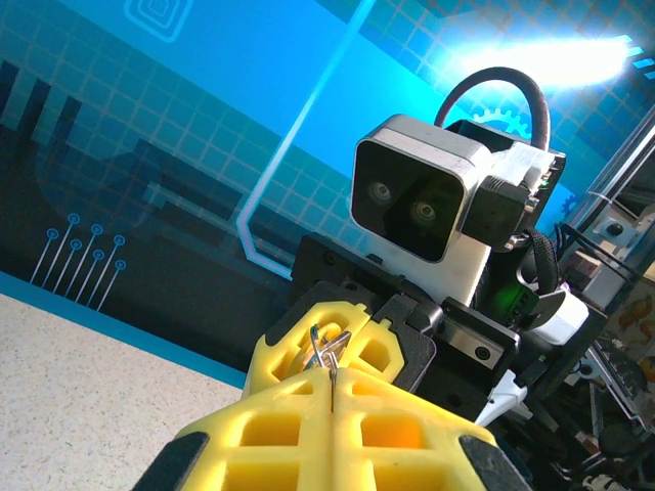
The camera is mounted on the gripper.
Q: Does the gap between the lens and the spot at 98,145 exceed 100 cm?
A: Nope.
Q: What distance is the spot at 318,96 from the camera at?
A: Roughly 61.3 cm.
Q: How far does the spot at 79,113 lie from the point of view of this shot?
A: Roughly 57.9 cm.
